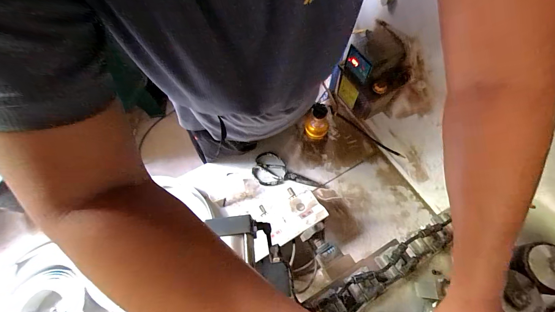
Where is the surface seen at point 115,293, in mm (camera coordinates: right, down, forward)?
(-129, 110, 205)

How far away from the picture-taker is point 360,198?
794mm

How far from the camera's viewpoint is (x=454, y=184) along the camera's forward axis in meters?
0.309

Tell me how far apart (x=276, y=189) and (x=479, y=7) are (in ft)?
2.181

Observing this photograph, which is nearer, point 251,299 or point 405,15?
point 251,299

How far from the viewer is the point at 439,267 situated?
436 millimetres

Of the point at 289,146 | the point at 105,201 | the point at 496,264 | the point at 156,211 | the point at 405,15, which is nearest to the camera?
the point at 105,201

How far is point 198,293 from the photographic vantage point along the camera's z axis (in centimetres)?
19.0

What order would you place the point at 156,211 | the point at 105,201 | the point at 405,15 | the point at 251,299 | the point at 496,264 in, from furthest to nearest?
1. the point at 405,15
2. the point at 496,264
3. the point at 156,211
4. the point at 105,201
5. the point at 251,299

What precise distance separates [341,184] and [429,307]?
448 mm

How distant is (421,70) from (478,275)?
0.431 metres

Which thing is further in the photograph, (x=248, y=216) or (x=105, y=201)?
(x=248, y=216)

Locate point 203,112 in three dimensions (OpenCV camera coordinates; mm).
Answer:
(-102, -61, 358)

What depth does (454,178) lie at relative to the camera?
30.7 centimetres

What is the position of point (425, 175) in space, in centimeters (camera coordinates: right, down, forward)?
(41.3, 5.6, 72.0)

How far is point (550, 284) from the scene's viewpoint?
0.353m

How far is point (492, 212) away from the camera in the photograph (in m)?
0.277

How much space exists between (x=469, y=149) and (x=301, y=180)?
565mm

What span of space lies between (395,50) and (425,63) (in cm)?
8.3

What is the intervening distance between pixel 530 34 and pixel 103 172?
1.223 feet

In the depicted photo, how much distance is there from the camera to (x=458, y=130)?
284 millimetres

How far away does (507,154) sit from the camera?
0.252m

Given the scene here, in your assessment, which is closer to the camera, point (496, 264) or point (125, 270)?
point (125, 270)
